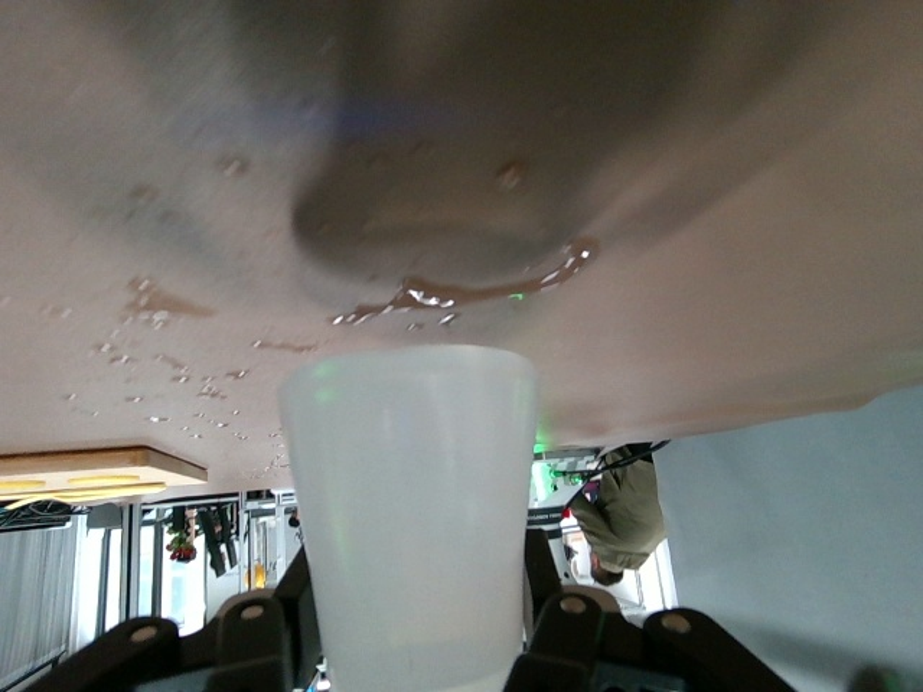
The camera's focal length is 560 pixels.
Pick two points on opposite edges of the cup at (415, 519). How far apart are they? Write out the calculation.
True size ≈ 5.2 cm
Edge pixels: (302, 519), (525, 519)
Apparent size = 525 − 302 = 223 px
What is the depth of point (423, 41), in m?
0.078
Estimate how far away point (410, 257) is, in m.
0.149
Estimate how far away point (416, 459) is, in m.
0.117
